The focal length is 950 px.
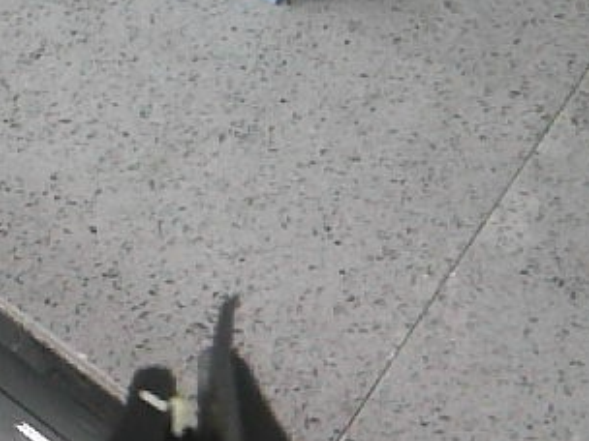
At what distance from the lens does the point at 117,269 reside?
0.307 metres

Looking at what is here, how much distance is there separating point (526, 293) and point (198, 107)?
0.128m

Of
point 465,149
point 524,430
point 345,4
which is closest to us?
point 524,430

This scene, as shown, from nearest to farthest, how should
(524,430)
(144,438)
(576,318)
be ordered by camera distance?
(144,438) → (524,430) → (576,318)

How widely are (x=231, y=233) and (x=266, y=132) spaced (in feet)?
0.143

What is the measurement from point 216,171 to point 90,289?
0.062m

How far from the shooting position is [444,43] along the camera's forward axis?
0.371m

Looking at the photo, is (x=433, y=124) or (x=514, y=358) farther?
(x=433, y=124)

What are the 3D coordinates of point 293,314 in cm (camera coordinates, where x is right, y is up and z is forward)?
(-0.1, -3.0, 30.8)

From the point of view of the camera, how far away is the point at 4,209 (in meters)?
0.312

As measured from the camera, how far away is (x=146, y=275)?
1.008ft

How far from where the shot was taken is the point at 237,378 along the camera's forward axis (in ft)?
0.354

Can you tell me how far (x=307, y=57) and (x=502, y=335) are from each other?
124mm

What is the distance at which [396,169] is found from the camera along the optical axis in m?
0.340

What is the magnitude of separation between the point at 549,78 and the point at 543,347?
0.108 m

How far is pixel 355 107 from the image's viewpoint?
0.351 meters

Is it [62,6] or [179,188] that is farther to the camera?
[62,6]

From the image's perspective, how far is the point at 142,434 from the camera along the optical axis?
9.4cm

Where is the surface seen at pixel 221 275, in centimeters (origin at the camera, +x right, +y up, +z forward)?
(-2.4, -1.8, 31.1)

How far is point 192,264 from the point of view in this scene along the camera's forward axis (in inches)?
12.27

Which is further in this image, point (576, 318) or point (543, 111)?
point (543, 111)

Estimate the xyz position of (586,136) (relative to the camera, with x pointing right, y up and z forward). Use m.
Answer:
(0.103, 0.030, 0.357)

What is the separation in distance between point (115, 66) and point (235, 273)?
95mm
